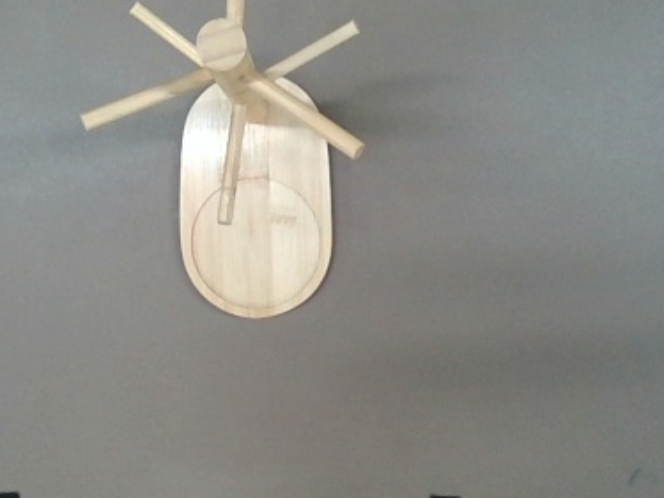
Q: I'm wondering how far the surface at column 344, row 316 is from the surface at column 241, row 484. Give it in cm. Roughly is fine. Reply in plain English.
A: Just about 19 cm.
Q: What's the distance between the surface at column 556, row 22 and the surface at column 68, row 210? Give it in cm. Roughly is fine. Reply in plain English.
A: About 47 cm apart.
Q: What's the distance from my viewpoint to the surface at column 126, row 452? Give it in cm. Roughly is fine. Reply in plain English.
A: I'd estimate 64 cm.
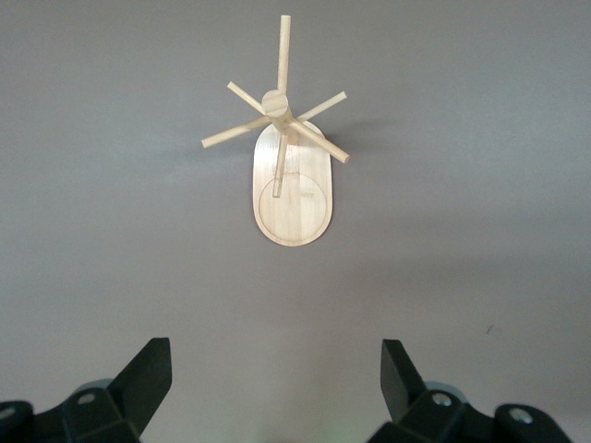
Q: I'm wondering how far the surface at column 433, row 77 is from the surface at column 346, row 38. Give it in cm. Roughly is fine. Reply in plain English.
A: Just about 16 cm.
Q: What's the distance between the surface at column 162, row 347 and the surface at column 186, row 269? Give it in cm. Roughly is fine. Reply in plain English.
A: About 54 cm apart.
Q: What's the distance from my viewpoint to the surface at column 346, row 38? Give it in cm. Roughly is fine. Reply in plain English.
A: I'd estimate 60 cm.
